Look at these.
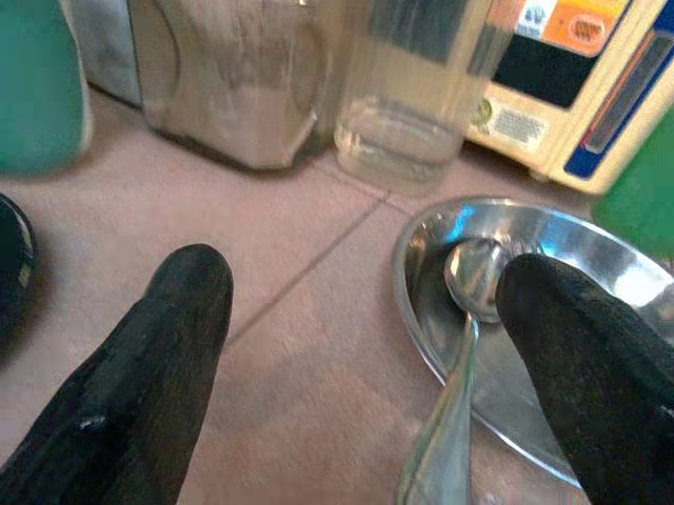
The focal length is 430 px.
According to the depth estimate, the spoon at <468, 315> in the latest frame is 7.9 inches from the camera.
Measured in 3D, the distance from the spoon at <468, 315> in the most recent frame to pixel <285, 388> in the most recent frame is 3.7 inches.
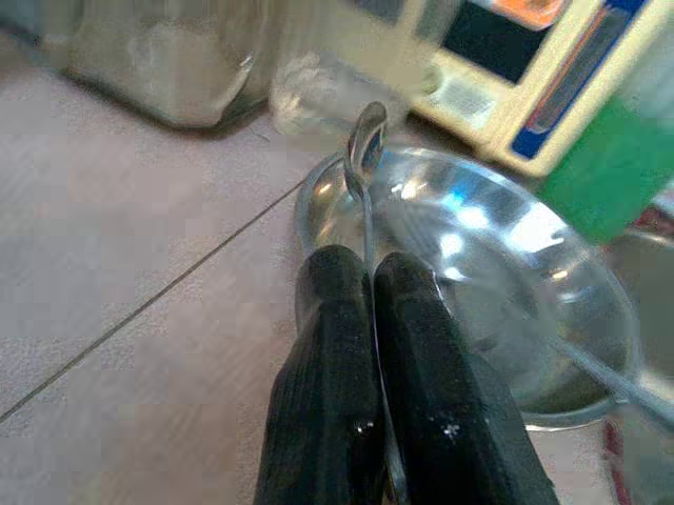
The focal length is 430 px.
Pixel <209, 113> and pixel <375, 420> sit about 8.1 inches from each other.
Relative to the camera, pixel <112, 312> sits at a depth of 6.0 inches.
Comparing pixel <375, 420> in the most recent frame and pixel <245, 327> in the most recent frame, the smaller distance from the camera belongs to pixel <375, 420> in the most recent frame.
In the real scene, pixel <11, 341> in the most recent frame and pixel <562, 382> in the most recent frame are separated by 8.1 inches, point to point.
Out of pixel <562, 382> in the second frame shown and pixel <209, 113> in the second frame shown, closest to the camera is pixel <562, 382> in the second frame shown.
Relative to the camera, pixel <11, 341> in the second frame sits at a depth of 5.4 inches.
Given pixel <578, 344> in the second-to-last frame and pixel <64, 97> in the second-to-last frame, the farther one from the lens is pixel <64, 97> in the second-to-last frame.
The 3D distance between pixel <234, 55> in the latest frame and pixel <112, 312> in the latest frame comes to 5.3 inches.
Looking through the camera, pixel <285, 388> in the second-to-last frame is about 6.5 inches away.
